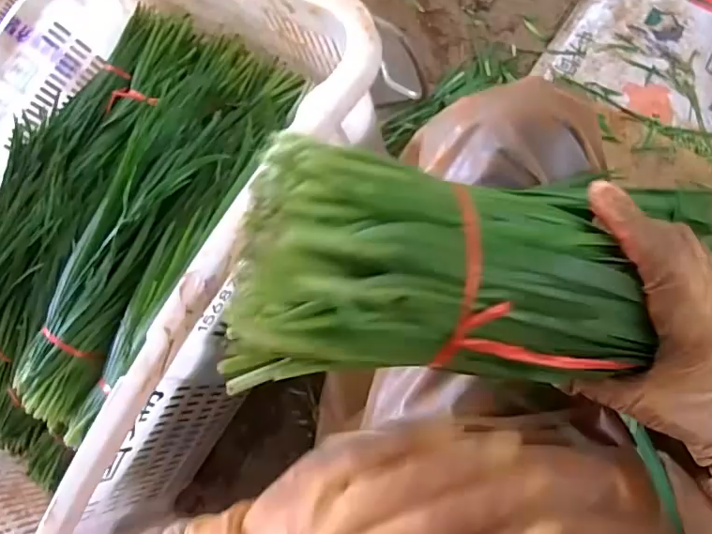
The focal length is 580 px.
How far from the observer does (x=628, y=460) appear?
30.1cm

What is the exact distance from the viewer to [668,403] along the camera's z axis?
257 mm

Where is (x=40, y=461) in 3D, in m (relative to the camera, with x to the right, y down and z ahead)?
(-0.408, 0.236, 0.624)

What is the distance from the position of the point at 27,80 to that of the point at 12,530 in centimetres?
55.1

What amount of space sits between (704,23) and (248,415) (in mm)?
901

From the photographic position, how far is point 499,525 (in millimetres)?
197

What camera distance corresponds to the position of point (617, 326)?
9.89 inches

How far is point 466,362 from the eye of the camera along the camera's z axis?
0.816ft

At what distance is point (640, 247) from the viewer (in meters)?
0.242

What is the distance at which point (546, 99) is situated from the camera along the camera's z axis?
1.071 feet

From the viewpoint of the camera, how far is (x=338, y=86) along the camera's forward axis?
0.426 m

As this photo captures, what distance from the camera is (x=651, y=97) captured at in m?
0.706

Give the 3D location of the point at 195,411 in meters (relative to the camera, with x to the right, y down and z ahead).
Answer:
(-0.179, 0.156, 0.606)

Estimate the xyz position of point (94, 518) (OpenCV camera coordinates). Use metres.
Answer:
(-0.271, 0.247, 0.503)

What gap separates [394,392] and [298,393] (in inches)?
16.96
